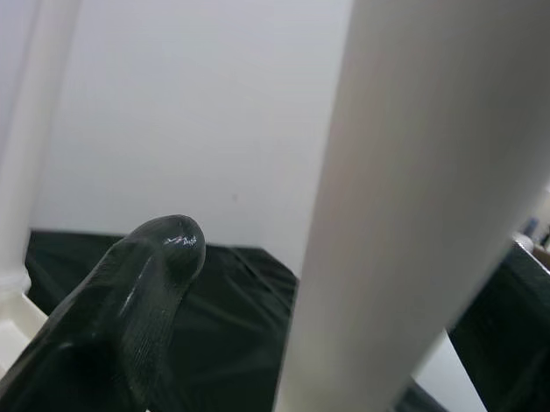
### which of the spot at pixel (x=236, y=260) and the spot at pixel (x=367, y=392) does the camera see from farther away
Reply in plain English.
The spot at pixel (x=236, y=260).

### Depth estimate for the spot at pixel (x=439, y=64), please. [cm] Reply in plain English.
Roughly 5.4 cm.

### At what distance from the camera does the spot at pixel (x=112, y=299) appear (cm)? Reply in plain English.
Roughly 6.1 cm.

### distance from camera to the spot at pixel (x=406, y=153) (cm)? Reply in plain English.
About 6.2 cm.

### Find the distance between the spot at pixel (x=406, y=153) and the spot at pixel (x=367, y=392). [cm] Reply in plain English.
Approximately 5.0 cm.

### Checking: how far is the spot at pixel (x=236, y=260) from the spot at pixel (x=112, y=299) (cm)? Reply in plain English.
Roughly 74.0 cm in a straight line.

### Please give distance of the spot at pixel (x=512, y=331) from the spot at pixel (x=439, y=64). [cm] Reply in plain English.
I get 4.8 cm.

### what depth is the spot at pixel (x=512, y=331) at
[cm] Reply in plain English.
About 6.3 cm.

